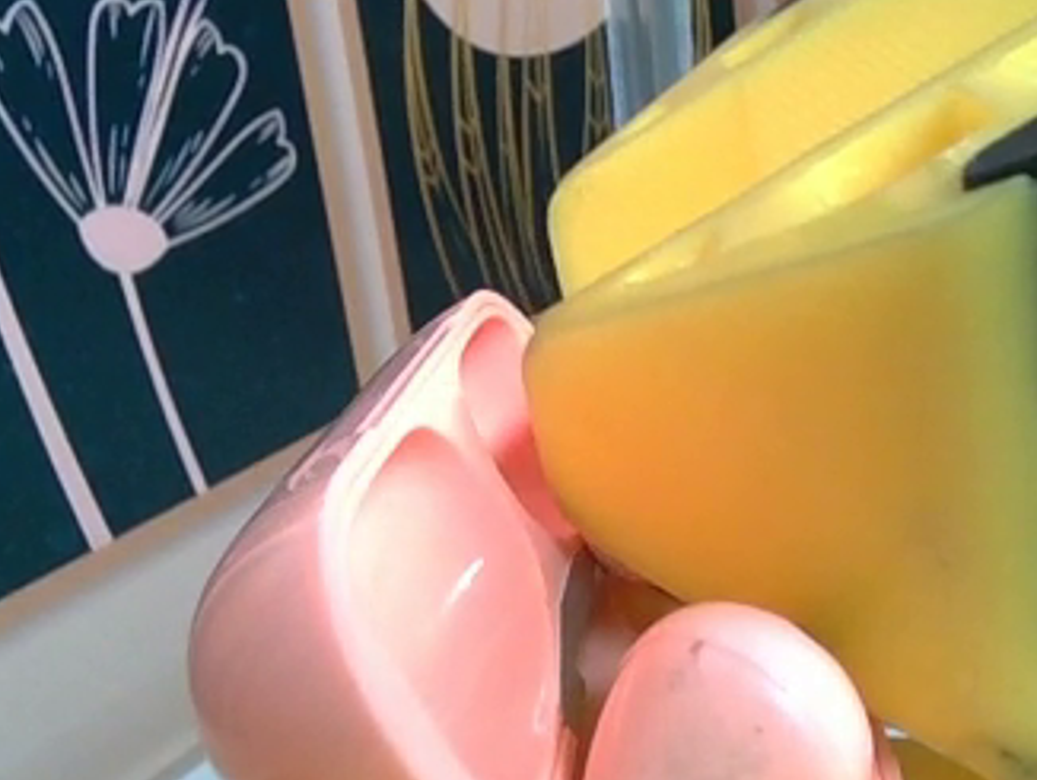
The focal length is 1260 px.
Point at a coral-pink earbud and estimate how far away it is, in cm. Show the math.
Position in the image: (730, 765)
Edges: (585, 760), (874, 774)
Span in the image = sqrt((874 - 585)^2 + (774 - 760)^2) = 289 px
Actual span: about 1.5 cm
Depth = focal length * actual span / span in the image = 1260 * 1.5 / 289 = 6.5 cm
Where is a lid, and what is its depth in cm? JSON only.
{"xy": [376, 670], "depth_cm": 5.7}
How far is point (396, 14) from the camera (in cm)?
68.0
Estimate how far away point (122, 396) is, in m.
0.578
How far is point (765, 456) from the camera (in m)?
0.071
